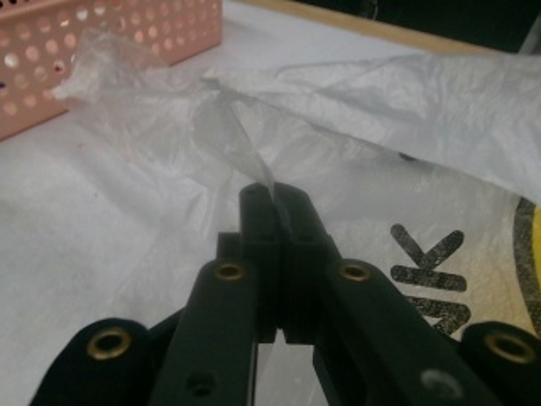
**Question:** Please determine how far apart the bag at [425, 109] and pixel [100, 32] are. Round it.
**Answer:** 26cm.

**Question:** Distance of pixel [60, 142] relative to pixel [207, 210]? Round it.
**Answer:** 14cm.

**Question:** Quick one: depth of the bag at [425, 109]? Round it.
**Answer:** 29cm.

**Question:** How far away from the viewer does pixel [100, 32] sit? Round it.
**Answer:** 28cm.

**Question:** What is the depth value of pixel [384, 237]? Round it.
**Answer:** 20cm.

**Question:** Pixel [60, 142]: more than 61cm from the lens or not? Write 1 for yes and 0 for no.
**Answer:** 0

